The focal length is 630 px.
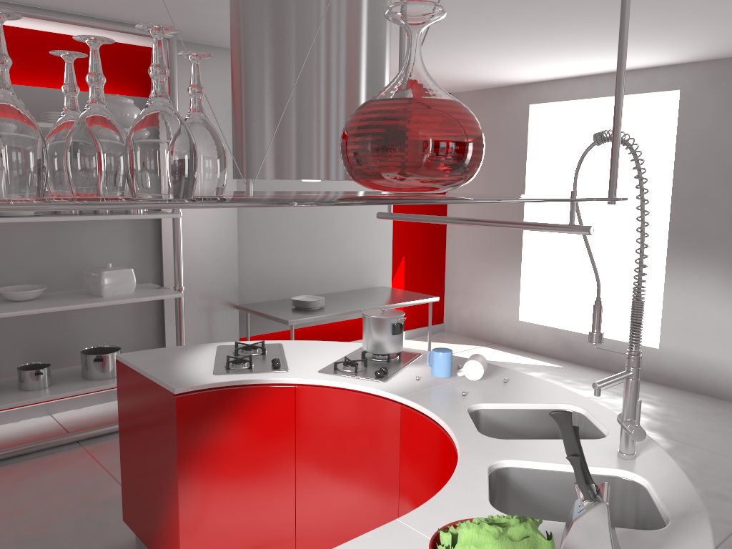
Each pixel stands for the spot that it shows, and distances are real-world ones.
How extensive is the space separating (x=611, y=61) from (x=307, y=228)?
275 centimetres

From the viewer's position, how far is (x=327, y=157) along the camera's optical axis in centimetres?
234

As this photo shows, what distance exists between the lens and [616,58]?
15.7ft

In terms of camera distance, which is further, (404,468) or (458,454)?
(404,468)

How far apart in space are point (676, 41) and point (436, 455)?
351 centimetres

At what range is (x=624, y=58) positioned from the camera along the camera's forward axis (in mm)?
850

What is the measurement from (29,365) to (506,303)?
434 cm

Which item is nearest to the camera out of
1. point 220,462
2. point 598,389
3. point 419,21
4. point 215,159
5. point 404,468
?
point 215,159

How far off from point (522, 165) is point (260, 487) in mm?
4532

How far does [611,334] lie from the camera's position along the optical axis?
5802mm

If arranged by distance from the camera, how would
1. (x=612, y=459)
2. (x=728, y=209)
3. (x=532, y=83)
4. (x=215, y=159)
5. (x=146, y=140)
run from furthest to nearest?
(x=532, y=83) > (x=728, y=209) > (x=612, y=459) > (x=215, y=159) > (x=146, y=140)

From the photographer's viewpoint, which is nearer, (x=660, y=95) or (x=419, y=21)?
(x=419, y=21)

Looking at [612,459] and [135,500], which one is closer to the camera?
[612,459]

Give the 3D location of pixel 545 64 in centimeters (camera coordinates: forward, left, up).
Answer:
(510, -144, 169)

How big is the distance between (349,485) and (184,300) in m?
2.58

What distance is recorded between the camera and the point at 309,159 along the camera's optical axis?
233cm

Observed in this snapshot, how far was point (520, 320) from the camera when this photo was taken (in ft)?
20.8

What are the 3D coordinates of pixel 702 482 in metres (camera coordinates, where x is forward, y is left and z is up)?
(3.57, -1.89, -1.17)

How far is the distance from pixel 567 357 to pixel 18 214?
4.68 metres

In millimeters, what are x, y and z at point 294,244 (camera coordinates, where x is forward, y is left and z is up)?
(5305, 595, 254)

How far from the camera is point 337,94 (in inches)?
91.2

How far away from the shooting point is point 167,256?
451 cm

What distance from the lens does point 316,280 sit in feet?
18.0
